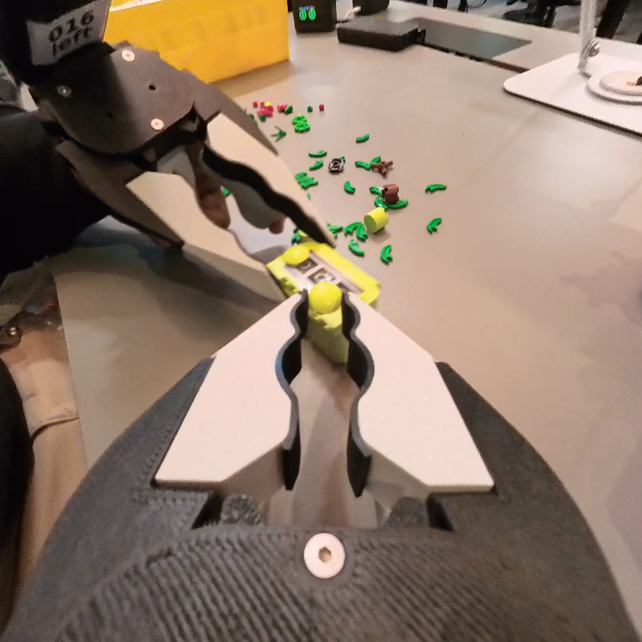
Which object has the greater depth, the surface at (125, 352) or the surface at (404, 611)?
surface at (125, 352)
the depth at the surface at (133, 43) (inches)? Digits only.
17.4
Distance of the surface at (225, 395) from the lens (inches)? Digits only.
3.3
